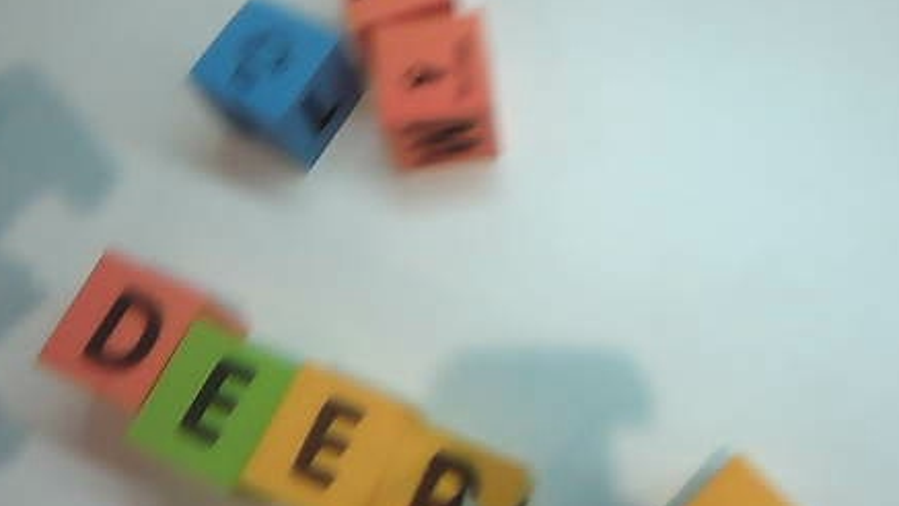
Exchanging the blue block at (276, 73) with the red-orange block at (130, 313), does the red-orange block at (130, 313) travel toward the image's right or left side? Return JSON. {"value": "right"}
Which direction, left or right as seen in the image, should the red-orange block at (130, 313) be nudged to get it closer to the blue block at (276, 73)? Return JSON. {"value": "right"}
